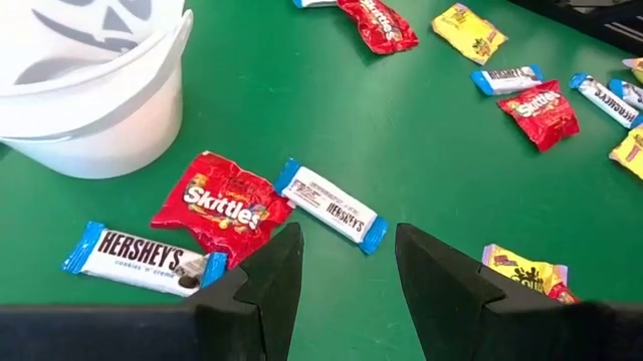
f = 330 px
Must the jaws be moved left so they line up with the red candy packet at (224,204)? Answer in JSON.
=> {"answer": true}
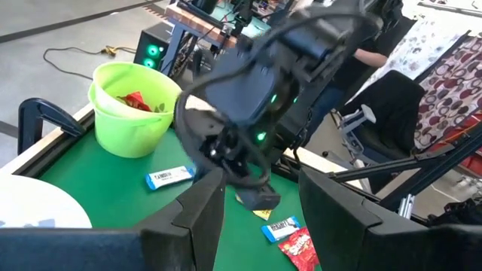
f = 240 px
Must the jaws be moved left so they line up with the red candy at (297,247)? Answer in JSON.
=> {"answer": false}
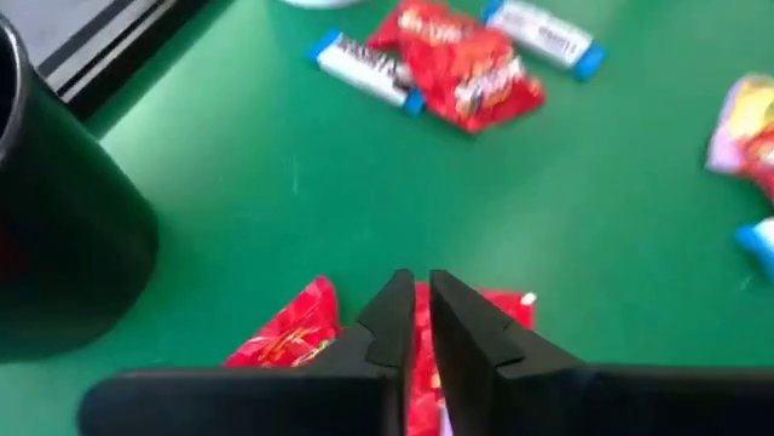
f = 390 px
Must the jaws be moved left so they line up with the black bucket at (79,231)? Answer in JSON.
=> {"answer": true}
